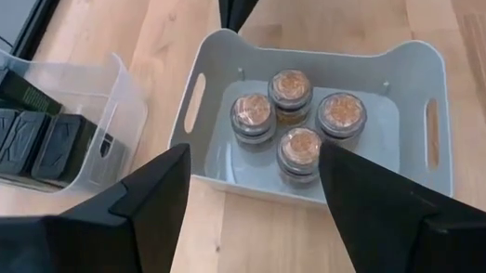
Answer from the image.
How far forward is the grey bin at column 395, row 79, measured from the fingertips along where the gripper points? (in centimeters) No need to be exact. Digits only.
17

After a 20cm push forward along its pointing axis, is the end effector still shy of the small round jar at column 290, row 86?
Nope.

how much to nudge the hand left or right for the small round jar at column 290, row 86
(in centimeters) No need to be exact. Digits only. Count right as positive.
5

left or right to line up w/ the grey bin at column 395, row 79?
right

